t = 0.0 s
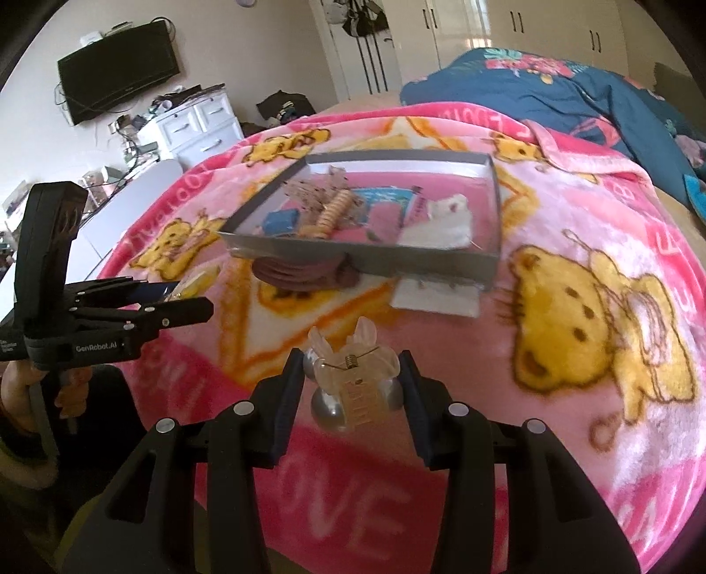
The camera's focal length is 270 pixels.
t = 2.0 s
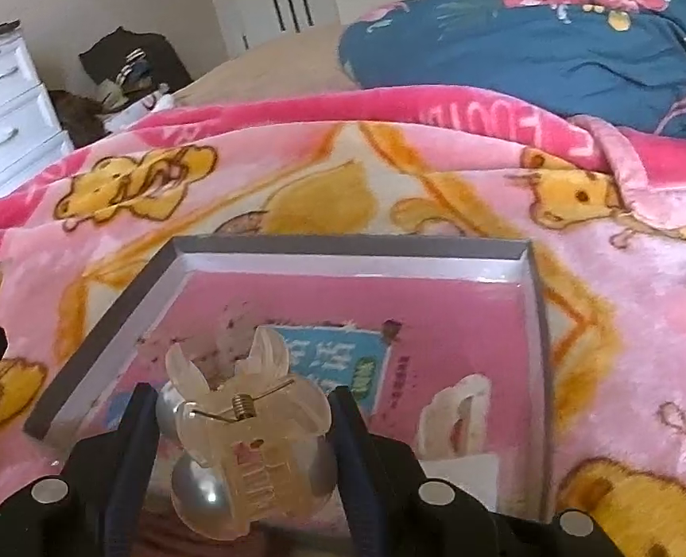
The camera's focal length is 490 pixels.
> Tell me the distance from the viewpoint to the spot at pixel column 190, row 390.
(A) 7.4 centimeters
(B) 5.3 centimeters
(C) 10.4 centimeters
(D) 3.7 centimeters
(C)
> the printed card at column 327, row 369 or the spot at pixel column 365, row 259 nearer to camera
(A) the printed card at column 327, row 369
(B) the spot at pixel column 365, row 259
(A)
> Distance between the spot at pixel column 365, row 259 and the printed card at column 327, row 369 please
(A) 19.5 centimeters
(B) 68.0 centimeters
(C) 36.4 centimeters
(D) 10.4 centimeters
(D)
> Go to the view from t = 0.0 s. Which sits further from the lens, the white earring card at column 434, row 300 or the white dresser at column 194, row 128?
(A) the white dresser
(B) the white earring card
(A)
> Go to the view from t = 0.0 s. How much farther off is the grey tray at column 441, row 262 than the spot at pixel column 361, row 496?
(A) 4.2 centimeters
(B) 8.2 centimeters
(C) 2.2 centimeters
(B)
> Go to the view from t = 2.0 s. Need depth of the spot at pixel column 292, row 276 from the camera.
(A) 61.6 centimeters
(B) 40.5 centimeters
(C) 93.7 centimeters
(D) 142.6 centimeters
(B)
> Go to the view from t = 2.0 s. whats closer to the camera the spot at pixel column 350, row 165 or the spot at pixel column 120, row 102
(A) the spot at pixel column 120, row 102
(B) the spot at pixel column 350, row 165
(B)
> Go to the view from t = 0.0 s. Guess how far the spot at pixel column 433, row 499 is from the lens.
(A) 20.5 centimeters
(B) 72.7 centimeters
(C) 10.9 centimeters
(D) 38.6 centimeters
(C)
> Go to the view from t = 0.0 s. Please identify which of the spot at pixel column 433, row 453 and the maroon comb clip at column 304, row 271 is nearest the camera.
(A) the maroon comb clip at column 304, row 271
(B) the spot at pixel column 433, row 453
(B)
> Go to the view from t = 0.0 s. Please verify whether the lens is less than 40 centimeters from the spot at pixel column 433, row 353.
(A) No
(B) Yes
(B)
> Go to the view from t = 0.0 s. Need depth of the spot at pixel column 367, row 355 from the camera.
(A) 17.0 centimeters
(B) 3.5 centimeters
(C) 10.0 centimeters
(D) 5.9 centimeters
(C)
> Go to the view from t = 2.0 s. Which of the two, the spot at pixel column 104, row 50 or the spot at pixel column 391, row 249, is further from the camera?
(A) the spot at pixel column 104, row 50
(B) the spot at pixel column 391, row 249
(A)
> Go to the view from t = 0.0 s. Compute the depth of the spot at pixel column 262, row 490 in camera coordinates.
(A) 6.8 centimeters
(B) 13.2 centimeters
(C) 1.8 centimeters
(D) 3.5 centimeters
(B)
